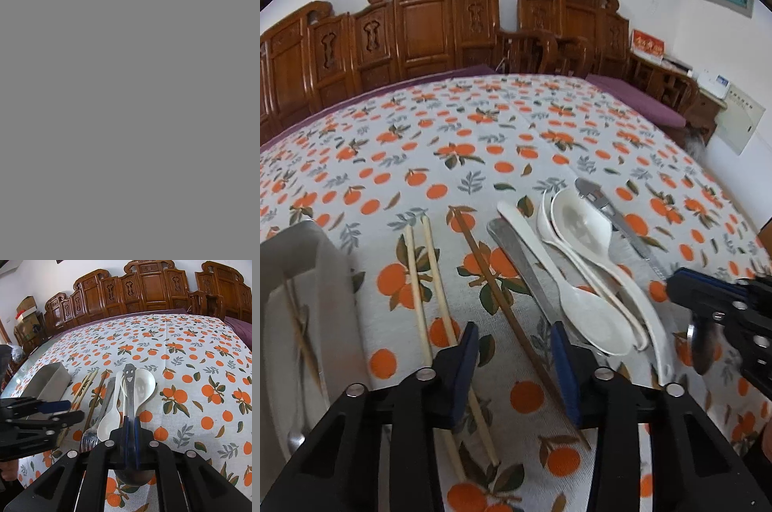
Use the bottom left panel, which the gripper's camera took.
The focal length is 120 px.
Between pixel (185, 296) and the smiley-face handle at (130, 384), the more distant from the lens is pixel (185, 296).
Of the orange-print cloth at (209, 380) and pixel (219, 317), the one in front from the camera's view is the orange-print cloth at (209, 380).
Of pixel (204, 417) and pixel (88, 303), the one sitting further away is pixel (88, 303).
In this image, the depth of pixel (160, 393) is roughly 8 inches.
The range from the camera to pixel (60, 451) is 7 inches.
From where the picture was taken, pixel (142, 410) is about 7 inches away.
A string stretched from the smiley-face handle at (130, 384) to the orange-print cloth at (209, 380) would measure 6 inches.
